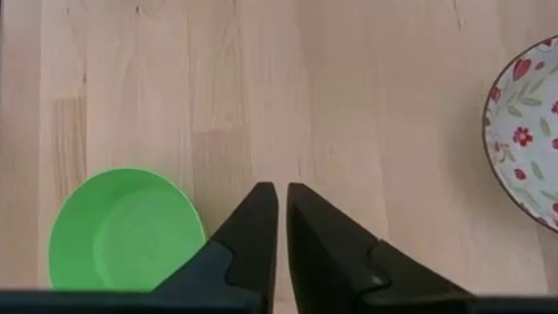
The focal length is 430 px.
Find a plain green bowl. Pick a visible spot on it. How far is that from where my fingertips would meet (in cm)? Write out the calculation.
Where the fingertips would meet: pixel (284, 213), depth: about 10.9 cm
Plain green bowl: pixel (128, 231), depth: about 34.6 cm
Ahead = object depth - fingertip depth = 34.6 - 10.9 = 23.7 cm
Right of the fingertips: about -10.2 cm
Down from the fingertips: about 5.5 cm
Distance = sqrt(ahead^2 + right^2 + down^2) = sqrt(23.7^2 + (-10.2)^2 + 5.5^2) = 26.4 cm
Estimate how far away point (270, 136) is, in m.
0.34
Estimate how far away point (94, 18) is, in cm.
39.0
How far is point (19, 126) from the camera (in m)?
0.39
